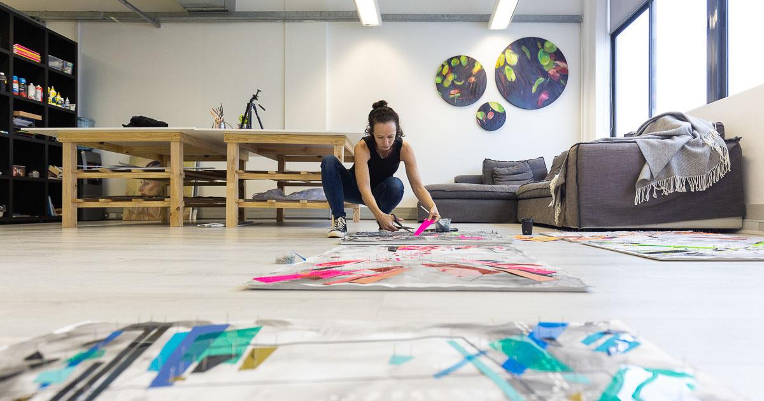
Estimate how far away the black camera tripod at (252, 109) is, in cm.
387.3
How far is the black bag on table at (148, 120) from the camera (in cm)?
364.2
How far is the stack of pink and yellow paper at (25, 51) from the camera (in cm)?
461.3
